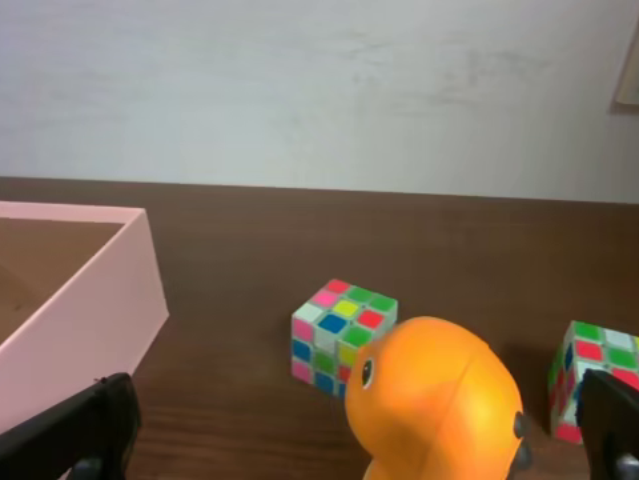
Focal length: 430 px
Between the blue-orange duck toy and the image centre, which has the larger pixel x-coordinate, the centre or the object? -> the object
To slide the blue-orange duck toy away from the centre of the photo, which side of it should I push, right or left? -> left
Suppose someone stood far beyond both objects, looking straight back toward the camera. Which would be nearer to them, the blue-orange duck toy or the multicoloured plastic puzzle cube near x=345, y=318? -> the multicoloured plastic puzzle cube
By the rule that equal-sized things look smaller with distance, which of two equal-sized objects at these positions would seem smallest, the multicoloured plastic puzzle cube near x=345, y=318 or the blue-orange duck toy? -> the multicoloured plastic puzzle cube
